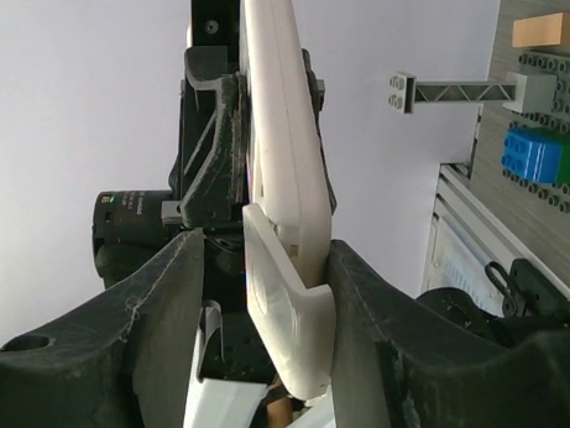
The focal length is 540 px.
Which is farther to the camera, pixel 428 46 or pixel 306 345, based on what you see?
pixel 428 46

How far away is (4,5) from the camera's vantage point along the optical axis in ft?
1.863

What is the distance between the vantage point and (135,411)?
2.98 inches

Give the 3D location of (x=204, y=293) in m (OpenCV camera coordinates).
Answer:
(-0.052, 0.051, 0.349)

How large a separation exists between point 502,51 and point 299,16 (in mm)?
225

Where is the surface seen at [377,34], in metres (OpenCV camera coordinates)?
(0.110, -0.215, 0.629)

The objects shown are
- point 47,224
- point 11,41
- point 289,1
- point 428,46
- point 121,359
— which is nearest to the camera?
point 121,359

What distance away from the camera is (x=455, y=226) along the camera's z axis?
26.96 inches

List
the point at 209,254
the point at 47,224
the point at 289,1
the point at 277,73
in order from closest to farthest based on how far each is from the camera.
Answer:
the point at 277,73 < the point at 289,1 < the point at 209,254 < the point at 47,224

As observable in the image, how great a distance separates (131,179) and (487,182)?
43.1 cm

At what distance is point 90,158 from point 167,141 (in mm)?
99

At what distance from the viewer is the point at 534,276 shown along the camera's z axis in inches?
19.82

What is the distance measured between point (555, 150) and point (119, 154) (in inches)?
19.17

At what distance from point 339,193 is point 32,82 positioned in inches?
16.04

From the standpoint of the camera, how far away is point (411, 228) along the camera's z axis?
2.514 feet

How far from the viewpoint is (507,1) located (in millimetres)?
533

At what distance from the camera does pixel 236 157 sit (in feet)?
0.646

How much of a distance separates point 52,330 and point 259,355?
11.29 inches

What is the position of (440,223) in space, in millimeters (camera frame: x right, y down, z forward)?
(211, 12, 731)

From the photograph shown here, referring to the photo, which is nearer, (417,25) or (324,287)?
(324,287)

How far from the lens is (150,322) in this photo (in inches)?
3.43

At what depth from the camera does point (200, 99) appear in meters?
0.255
